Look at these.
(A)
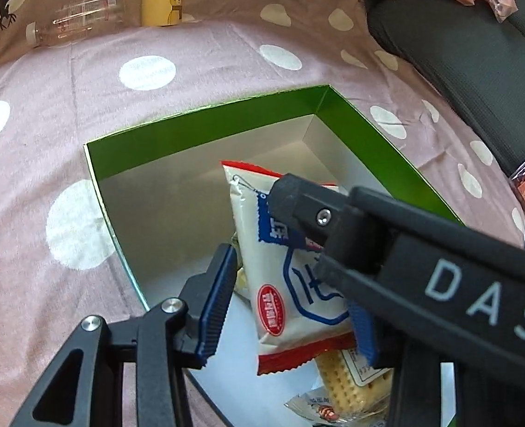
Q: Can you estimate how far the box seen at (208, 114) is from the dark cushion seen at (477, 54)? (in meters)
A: 0.674 m.
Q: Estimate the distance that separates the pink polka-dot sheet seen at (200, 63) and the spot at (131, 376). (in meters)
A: 0.322 m.
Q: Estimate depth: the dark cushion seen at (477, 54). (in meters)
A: 0.445 m.
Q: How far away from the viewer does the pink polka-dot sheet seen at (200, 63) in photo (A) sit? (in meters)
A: 0.303 m.
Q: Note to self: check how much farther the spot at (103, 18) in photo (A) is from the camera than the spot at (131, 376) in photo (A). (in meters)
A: 0.153 m.
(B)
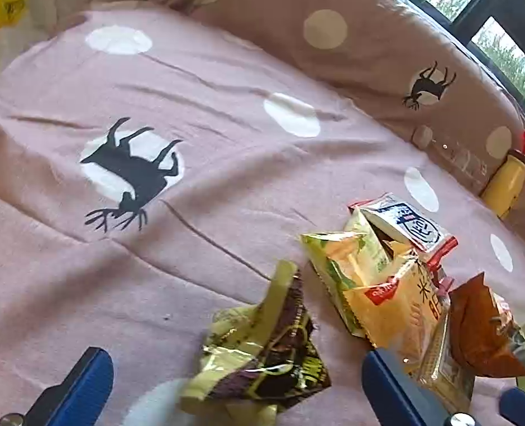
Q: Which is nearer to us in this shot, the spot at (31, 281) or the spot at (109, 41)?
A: The spot at (31, 281).
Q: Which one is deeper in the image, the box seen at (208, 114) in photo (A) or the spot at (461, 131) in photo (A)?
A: The spot at (461, 131) in photo (A).
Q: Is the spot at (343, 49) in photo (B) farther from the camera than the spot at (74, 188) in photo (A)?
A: Yes.
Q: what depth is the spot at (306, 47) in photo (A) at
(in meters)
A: 0.426 m.
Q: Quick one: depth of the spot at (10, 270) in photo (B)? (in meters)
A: 0.130 m.
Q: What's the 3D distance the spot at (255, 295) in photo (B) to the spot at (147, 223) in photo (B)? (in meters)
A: 0.076 m.
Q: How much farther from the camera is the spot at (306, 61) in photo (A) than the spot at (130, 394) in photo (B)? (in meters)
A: 0.262 m.
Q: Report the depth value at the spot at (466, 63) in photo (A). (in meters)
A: 0.466 m.
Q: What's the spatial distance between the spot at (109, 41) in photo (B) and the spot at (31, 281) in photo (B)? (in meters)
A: 0.264 m.
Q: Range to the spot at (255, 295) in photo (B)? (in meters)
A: 0.199 m.
